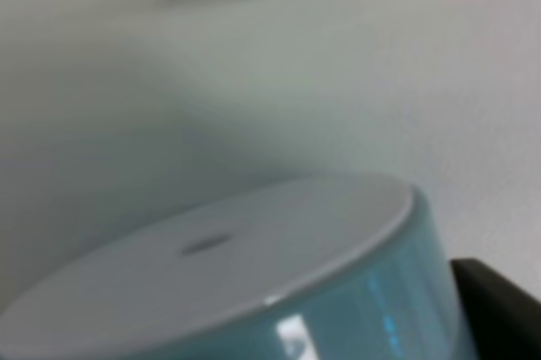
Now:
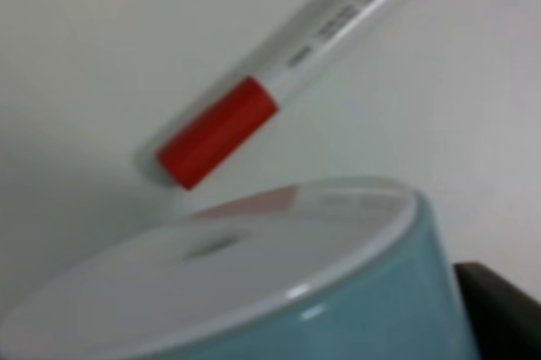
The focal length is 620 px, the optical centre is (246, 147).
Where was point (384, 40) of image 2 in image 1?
out of view
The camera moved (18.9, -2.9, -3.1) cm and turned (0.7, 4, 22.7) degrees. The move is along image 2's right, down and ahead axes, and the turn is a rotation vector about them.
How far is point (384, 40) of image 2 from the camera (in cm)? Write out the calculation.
Same point in image 1: out of view, so can't triangulate
Estimated depth ≈ 20.5 cm
